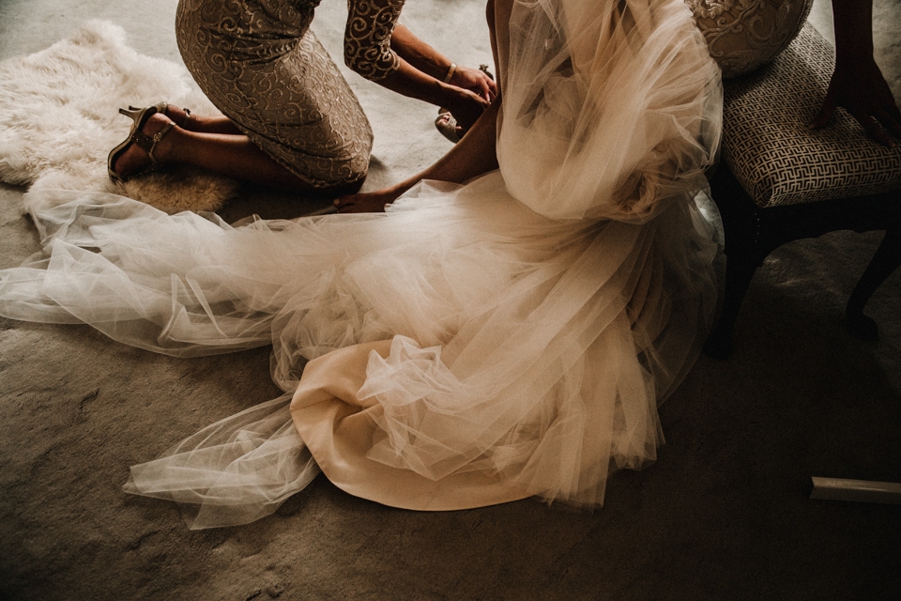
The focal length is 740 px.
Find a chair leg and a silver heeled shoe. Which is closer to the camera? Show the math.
Chair leg: pixel (730, 303), depth ≈ 125.6 cm
Silver heeled shoe: pixel (139, 138), depth ≈ 153.1 cm
Comparison: 125.6 < 153.1
Answer: chair leg
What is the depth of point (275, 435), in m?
1.174
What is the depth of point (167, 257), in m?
1.337
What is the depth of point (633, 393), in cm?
117.7
